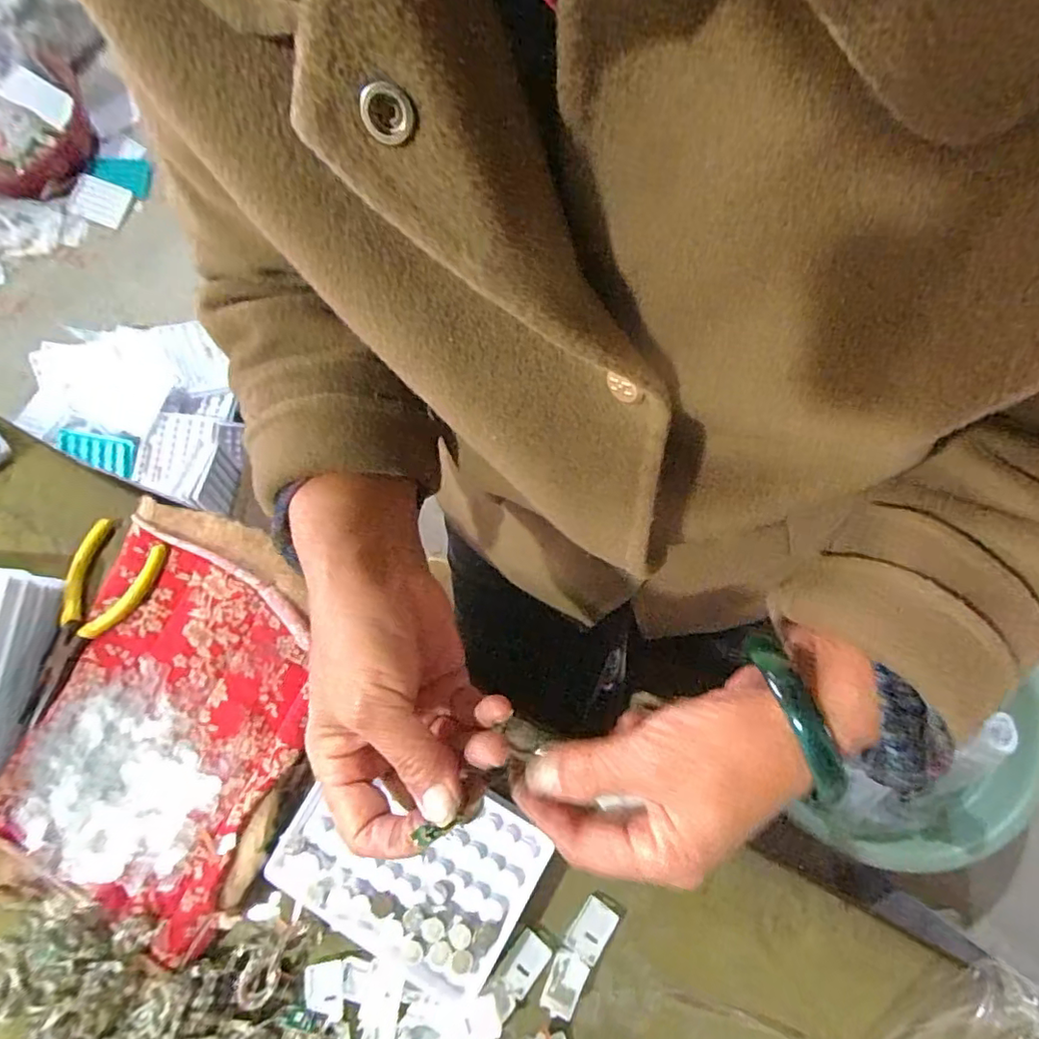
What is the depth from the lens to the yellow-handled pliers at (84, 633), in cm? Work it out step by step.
Edges: (113, 521), (23, 727)
True size across the line of sight ≈ 13.9 cm
Apparent size = √((113 − 23)² + (727 − 521)²) = 225 px
Focal length ≈ 570 px
Depth = focal length × true size ÷ apparent size = 570 × 13.9 ÷ 225 = 35.2 cm
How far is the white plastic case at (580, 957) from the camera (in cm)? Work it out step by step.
Edges: (606, 900), (548, 1016)
True size across the line of sight ≈ 7.0 cm
Apparent size = √((606 − 548)² + (1016 − 900)²) = 130 px
Depth = focal length × true size ÷ apparent size = 570 × 7.0 ÷ 130 = 30.7 cm
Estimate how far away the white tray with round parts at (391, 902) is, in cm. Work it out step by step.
Edges: (305, 798), (514, 930)
True size across the line of sight ≈ 13.3 cm
Apparent size = √((514 − 305)² + (930 − 798)²) = 247 px
Depth = focal length × true size ÷ apparent size = 570 × 13.3 ÷ 247 = 30.7 cm
